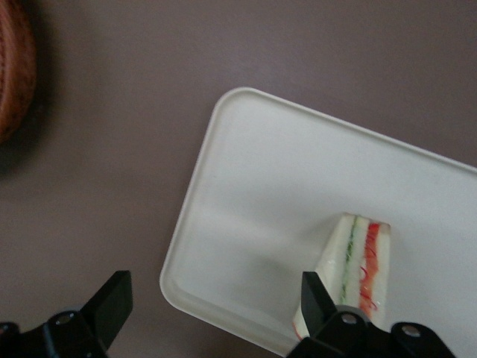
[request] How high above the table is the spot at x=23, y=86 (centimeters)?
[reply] 4.8 centimetres.
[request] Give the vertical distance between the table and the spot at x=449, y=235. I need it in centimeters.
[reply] 0.0 centimetres.
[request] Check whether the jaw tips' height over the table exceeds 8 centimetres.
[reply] Yes.
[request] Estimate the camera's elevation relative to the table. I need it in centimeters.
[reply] 30.6 centimetres.
